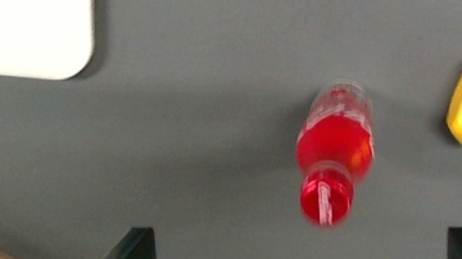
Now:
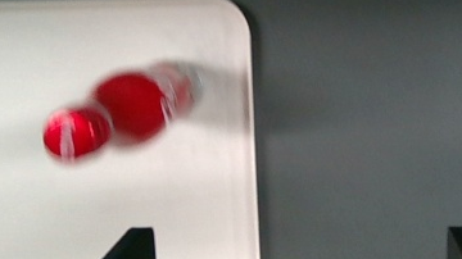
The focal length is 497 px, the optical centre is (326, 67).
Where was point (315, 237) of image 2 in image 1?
[149, 30]
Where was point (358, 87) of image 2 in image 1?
out of view
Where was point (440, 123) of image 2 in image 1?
out of view
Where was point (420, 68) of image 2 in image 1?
out of view
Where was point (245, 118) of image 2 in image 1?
out of view
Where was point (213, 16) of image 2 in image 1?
out of view
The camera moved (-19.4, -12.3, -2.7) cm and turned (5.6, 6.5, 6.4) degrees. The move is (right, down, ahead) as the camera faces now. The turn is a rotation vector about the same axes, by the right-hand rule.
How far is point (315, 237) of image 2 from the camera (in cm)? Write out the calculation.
In image 1: (149, 30)
Lens distortion: small
Corrected for the turn = (149, 30) rotated by (-5.6, -6.5, -6.4) degrees = (82, 102)
Disparity in x = 82 − 315 = -233 px
Pixels from centre = 82 − 326 = -244 px
Depth = (focal length × move right − pixels from centre × move ahead) / disparity = (497 × (-19.4) − (-244) × (-2.7)) / (-233) = (-9641.8 − 658.8) / (-233) = -10300.6 / (-233) = 44.2 cm
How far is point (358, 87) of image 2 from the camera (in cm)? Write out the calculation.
In image 1: out of view, so can't triangulate
Depth by eye ≈ 43.1 cm
